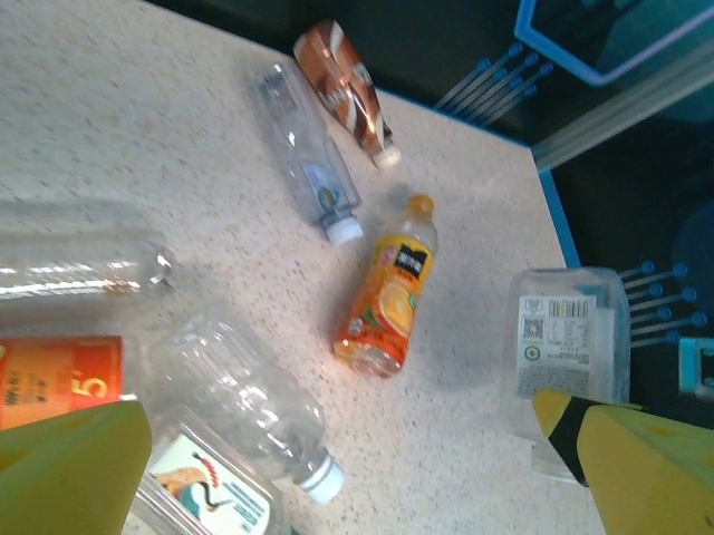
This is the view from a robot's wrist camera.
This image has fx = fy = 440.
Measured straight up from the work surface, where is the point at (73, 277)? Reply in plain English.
Its height is 4.6 cm.
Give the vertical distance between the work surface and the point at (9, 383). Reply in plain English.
Its height is 6.0 cm.
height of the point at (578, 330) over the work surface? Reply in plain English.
It's 16.8 cm up.
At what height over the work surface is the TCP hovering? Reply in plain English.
The tips are 25.5 cm up.
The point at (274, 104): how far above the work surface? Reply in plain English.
It's 4.0 cm up.
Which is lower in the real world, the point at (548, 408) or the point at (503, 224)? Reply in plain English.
The point at (503, 224) is lower.
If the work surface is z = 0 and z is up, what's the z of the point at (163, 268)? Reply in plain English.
It's 4.6 cm up.
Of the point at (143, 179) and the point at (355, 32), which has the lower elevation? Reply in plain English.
The point at (143, 179) is lower.
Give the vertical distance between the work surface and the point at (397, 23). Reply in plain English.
Its height is 8.2 cm.
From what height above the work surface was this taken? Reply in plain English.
The camera is at 33.6 cm.
